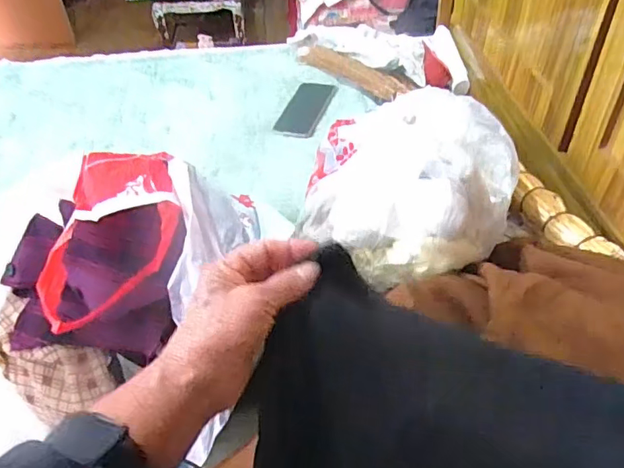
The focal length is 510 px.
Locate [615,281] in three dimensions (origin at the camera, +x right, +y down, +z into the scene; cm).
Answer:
(32.1, 5.0, 52.7)

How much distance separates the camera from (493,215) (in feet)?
1.87

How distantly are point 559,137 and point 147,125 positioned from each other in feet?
2.35

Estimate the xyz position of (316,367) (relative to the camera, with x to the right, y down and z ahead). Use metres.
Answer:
(0.003, 0.090, 0.347)

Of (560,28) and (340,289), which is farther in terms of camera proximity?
(560,28)

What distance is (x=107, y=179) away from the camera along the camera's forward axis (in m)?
0.45

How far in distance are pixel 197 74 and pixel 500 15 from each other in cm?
63.2

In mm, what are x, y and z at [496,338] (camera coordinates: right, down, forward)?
(168, 95, 459)

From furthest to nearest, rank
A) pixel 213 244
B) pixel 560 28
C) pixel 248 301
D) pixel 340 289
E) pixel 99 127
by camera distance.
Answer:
pixel 99 127, pixel 560 28, pixel 213 244, pixel 340 289, pixel 248 301

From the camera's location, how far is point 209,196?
1.670ft

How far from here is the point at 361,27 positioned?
109.3cm

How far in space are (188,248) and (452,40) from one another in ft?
2.97

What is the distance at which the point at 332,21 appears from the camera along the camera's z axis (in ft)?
6.98

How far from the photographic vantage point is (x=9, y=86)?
1151mm

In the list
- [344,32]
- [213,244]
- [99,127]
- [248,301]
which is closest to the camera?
[248,301]

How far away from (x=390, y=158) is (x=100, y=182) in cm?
28.6

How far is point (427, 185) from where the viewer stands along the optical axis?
52.8cm

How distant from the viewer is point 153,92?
107.6 cm

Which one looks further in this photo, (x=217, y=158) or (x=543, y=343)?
(x=217, y=158)

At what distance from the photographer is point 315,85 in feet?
3.38

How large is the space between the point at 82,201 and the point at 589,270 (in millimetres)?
510

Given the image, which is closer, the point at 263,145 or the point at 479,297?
the point at 479,297

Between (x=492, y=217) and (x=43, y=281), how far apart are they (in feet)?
1.46
